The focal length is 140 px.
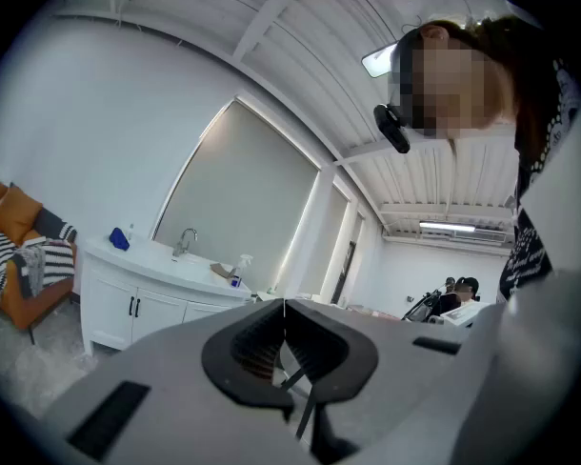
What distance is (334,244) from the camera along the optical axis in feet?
8.74

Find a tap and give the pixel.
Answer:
(185, 240)

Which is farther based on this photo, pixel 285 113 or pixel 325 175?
pixel 325 175

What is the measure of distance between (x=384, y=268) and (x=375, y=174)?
8.966 feet

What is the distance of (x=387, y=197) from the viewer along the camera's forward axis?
2795mm

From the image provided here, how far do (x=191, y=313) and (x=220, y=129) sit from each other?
66.31 inches

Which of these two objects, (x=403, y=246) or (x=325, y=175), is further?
(x=403, y=246)

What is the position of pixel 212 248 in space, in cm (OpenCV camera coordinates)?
(-78.2, 16.1, 133.6)

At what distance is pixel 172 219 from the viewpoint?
42.20 inches

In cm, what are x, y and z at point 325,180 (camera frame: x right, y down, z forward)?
(54.2, -80.3, 213.4)

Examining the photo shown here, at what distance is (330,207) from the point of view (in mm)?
2485

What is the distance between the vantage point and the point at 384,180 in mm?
2345

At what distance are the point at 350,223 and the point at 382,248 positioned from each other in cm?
207.4

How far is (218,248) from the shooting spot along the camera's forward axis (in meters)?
1.38

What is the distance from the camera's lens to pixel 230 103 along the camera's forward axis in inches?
47.74

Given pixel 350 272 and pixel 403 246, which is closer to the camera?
pixel 350 272

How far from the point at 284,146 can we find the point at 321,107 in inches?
27.74

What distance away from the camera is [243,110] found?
1338mm
